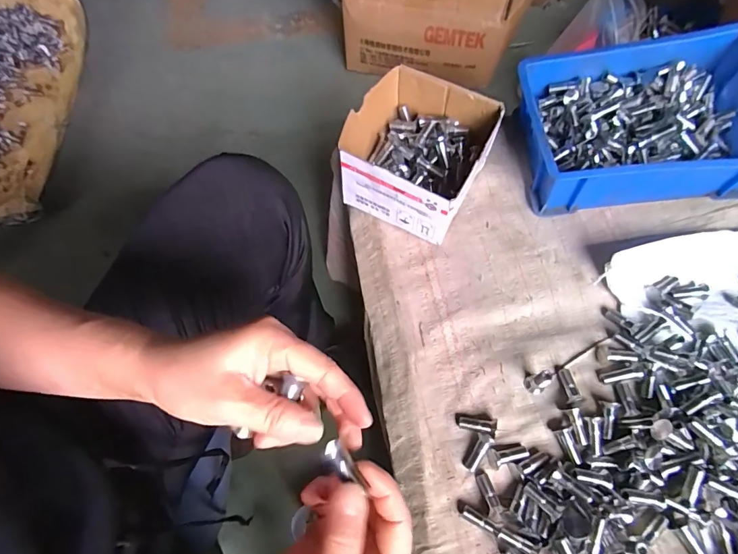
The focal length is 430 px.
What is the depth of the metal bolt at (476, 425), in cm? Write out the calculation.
Opposite edges: (454, 417), (497, 428)
Real size ≈ 4.1 cm
Apparent size = sqrt((497 - 454)^2 + (428 - 417)^2) = 44 px
Depth = focal length * real size / apparent size = 430 * 4.1 / 44 = 40.1 cm
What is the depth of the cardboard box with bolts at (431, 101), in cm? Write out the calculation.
Opposite edges: (443, 79), (379, 220)
Real size ≈ 17.5 cm
Apparent size = sqrt((443 - 379)^2 + (220 - 79)^2) = 155 px
Depth = focal length * real size / apparent size = 430 * 17.5 / 155 = 48.5 cm
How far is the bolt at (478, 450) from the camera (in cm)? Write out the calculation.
Opposite edges: (487, 434), (467, 470)
Real size ≈ 3.8 cm
Apparent size = sqrt((487 - 467)^2 + (470 - 434)^2) = 41 px
Depth = focal length * real size / apparent size = 430 * 3.8 / 41 = 39.9 cm
